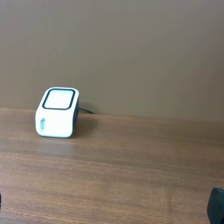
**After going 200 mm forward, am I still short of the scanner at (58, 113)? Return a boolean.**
True

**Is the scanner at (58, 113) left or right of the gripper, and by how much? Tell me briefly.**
110 mm left or so.

